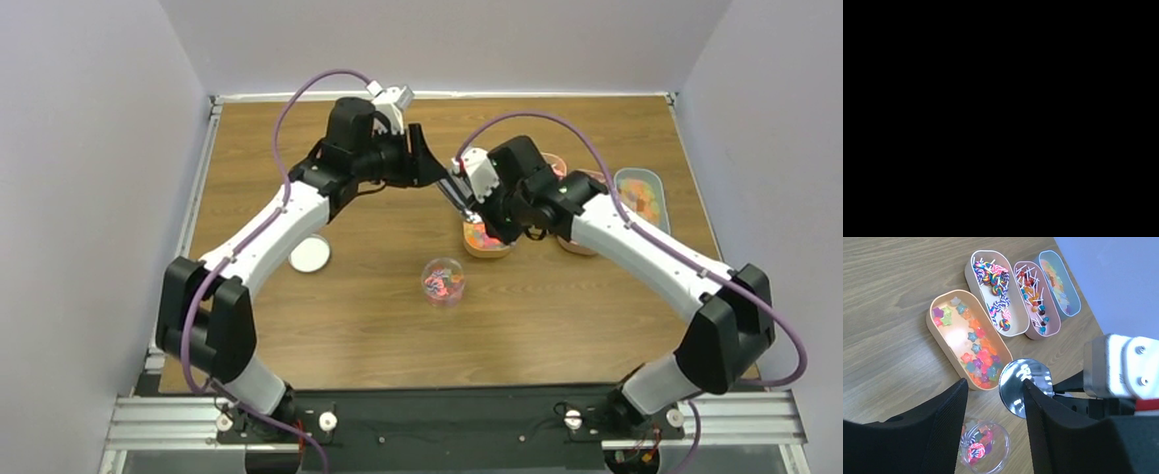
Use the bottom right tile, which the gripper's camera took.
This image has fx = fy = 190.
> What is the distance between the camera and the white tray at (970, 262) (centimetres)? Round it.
38 cm
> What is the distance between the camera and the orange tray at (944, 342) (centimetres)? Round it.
33 cm
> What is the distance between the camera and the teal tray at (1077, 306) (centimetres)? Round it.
56 cm
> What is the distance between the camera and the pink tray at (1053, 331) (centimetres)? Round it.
50 cm
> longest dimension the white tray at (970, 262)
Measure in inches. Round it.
8 in
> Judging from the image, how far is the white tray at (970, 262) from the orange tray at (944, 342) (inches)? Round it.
7 in
